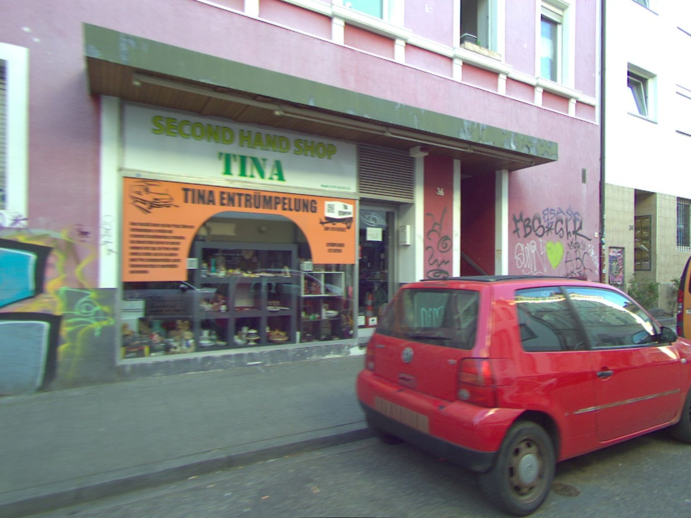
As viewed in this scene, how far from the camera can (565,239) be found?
362 inches

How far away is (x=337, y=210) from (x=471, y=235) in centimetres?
353

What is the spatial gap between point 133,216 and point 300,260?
7.71 ft

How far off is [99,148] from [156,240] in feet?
3.79

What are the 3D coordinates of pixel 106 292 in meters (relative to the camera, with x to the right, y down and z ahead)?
(-2.71, 0.37, 4.87)

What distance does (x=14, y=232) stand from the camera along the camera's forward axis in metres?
4.49

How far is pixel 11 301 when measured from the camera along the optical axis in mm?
4501

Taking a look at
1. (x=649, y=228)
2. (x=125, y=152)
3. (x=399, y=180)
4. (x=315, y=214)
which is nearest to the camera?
(x=125, y=152)

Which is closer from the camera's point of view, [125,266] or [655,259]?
[125,266]

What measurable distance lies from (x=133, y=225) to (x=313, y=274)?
8.60 feet

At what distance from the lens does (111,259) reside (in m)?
4.92

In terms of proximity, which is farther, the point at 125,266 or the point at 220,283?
the point at 220,283

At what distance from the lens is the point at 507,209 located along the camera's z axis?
27.2 ft

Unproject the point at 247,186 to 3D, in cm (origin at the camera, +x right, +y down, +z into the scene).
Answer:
(-132, -94, 574)

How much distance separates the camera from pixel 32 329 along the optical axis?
4540 mm

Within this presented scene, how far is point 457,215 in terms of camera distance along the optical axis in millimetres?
9147

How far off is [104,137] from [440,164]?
16.8 feet

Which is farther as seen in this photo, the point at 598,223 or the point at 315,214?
the point at 598,223

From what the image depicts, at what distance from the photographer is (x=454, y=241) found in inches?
299

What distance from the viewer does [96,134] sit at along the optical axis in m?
4.86

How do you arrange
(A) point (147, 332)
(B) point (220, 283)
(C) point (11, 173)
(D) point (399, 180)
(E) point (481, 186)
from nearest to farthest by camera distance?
(C) point (11, 173) < (A) point (147, 332) < (B) point (220, 283) < (D) point (399, 180) < (E) point (481, 186)

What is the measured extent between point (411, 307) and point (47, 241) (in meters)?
4.00

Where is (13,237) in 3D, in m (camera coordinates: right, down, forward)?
(-3.47, -0.21, 4.48)
